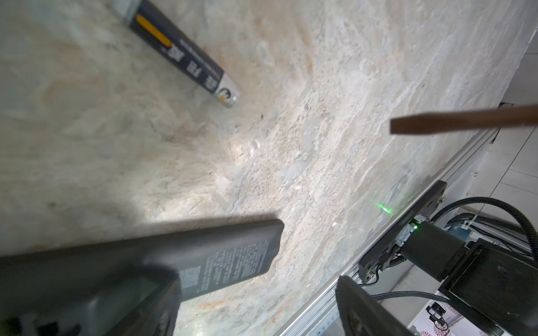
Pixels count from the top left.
The forward distance from the fingertips along the tool axis to the remote at (221, 255) is 0.016 m.
Seen from the wrist camera, the remote at (221, 255) is offset from the fingertips by 0.021 m to the left.
